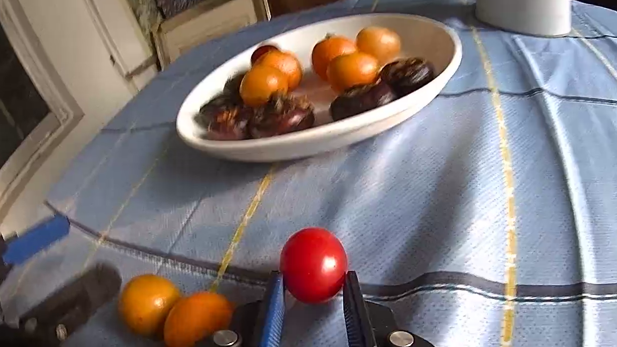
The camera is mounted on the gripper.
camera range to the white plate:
246 millimeters
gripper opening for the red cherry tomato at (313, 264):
27 millimeters
